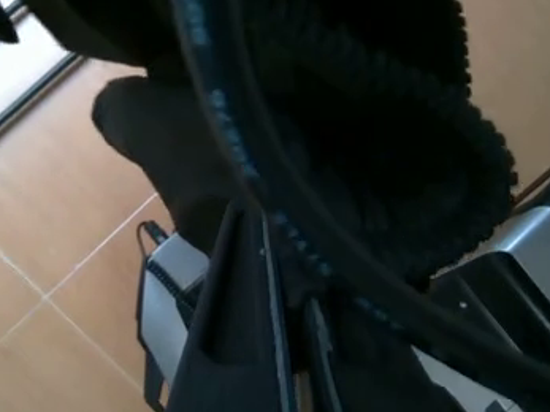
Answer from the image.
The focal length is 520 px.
Is the point at (x=73, y=395) out past 290 cm from the camera? Answer in JSON. -> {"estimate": false}
the depth at the point at (x=164, y=362) in cm? A rough figure will do. Answer in JSON. -> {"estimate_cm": 96}
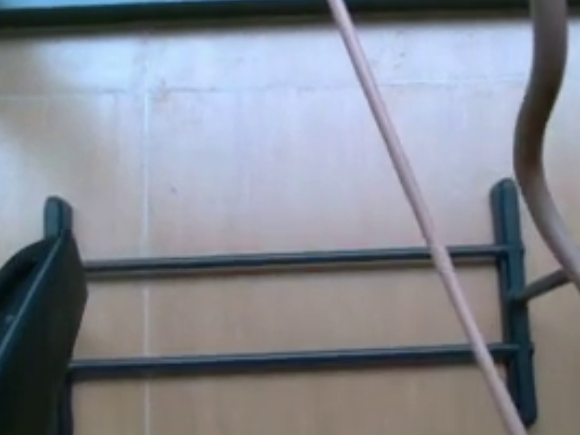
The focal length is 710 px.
Is the point at (x=425, y=425) out past 200 cm from the camera? Answer in JSON. -> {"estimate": false}
the depth at the point at (x=249, y=360) in cm? A rough figure will do. Answer in JSON. -> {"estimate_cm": 110}
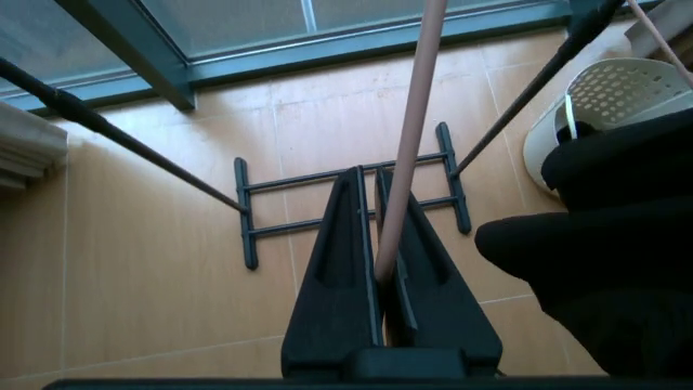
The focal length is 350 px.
Is the point at (x=655, y=69) out past 59 cm from the camera? Answer in JSON. -> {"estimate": true}
the depth at the point at (x=277, y=215) in cm? A rough figure will do. Answer in JSON. -> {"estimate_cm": 124}
